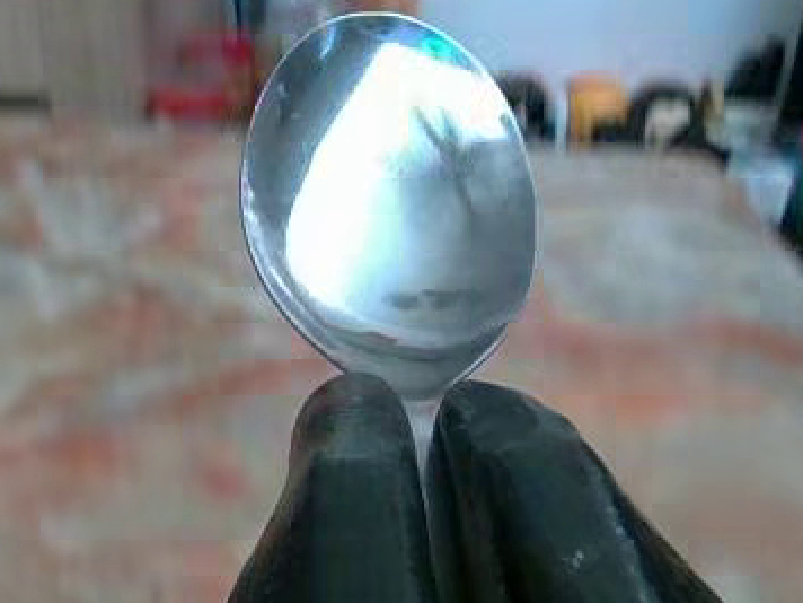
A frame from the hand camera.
Measure the width of the silver spoon seen at [389, 202] from the image.
Answer:
Just about 48 millimetres.
Tell me the distance from the viewpoint to the silver spoon seen at [389, 202].
Answer:
Depth: 124 millimetres.
